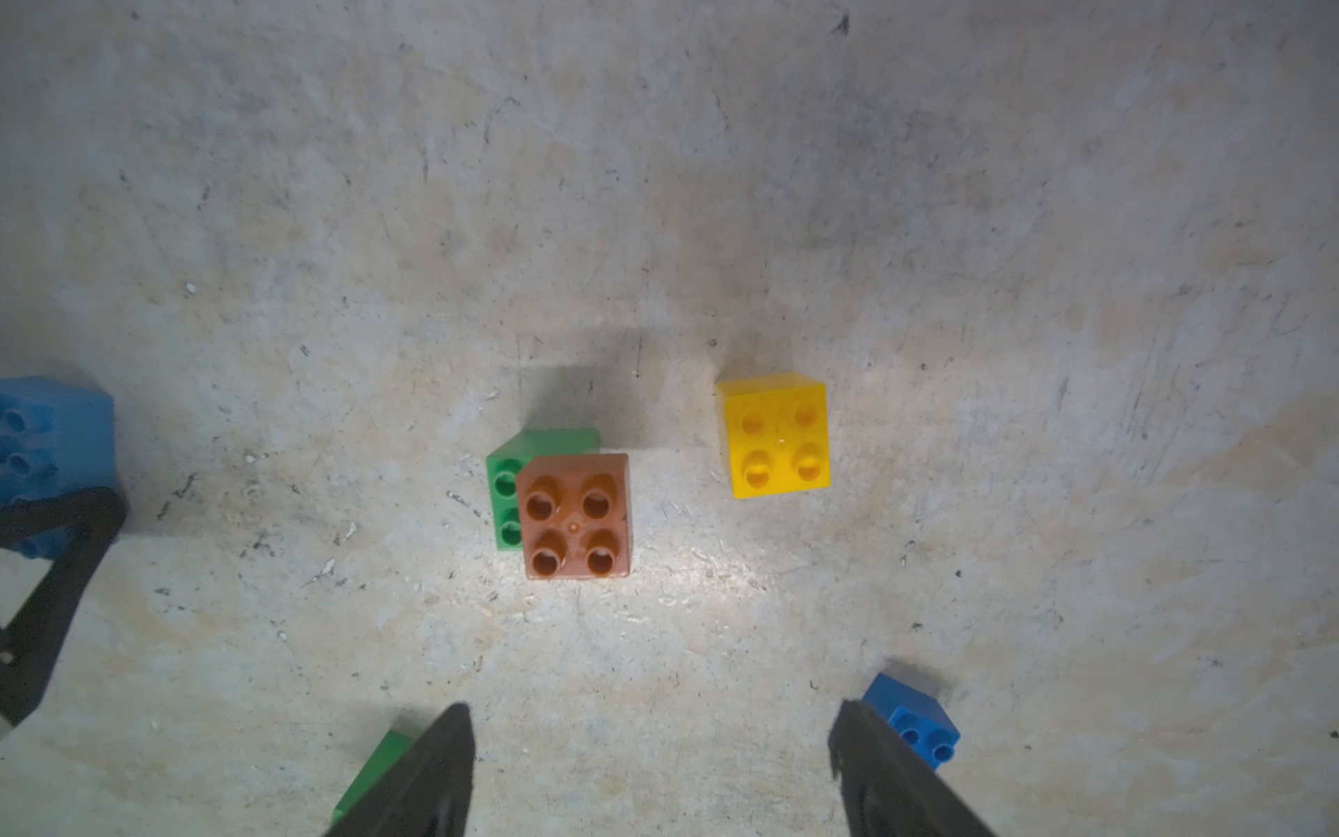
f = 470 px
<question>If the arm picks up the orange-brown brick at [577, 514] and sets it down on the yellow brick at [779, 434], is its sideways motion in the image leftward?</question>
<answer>no</answer>
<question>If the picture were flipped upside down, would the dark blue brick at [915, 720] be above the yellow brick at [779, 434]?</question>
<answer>yes</answer>
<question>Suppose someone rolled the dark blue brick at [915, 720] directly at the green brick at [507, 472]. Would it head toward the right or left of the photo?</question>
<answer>left</answer>
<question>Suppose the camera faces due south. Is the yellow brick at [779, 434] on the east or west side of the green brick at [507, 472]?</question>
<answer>west</answer>
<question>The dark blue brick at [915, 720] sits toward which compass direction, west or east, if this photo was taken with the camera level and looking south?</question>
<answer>west</answer>
